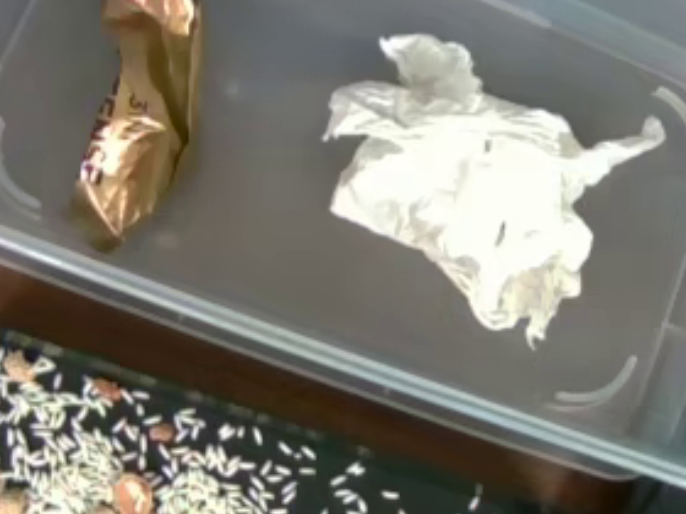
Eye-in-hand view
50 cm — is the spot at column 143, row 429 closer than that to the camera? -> yes
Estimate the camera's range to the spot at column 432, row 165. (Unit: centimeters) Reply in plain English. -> Looks like 30 cm.
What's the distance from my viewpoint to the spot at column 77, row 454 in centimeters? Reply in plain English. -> It's roughly 33 cm from the lens.
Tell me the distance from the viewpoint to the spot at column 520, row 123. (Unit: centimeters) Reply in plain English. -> Close to 30 cm.
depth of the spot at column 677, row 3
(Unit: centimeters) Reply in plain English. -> Close to 31 cm.
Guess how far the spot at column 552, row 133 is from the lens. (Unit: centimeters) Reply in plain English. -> About 30 cm from the camera.
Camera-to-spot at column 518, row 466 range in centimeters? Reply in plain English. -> I'd say 32 cm.
